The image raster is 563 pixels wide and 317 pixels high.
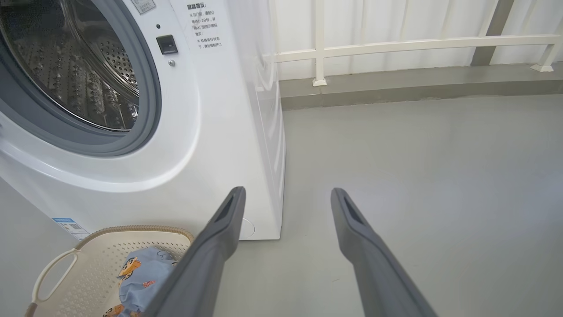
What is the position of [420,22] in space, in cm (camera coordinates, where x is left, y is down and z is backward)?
(-63.6, -61.9, -96.8)

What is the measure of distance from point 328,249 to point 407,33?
1.048 meters

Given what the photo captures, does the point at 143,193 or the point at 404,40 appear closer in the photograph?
the point at 143,193

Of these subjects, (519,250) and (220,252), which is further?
(519,250)

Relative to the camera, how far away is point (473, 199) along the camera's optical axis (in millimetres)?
561

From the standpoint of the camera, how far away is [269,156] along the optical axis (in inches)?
16.28

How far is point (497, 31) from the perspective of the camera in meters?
0.975

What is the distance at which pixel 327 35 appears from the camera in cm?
107.4

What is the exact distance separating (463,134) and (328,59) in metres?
0.719

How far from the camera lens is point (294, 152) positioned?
82.1 centimetres

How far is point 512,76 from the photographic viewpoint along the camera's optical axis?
38.48 inches

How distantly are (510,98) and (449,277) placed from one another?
1008 millimetres

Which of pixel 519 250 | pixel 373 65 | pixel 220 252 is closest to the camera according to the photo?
pixel 220 252

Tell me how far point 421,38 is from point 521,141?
1.999ft

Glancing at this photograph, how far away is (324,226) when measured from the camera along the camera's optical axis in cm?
55.5

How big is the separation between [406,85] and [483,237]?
2.504 ft

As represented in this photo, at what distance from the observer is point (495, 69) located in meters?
1.059

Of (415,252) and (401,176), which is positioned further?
(401,176)

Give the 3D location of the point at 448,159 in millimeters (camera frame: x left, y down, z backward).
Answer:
(-539, 4, -690)

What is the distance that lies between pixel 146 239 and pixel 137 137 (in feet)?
0.797

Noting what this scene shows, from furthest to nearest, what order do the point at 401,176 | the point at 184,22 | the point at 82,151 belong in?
the point at 401,176
the point at 82,151
the point at 184,22

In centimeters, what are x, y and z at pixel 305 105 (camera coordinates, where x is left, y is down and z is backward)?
(-12.4, -26.2, -108.9)

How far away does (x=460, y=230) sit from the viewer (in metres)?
0.500
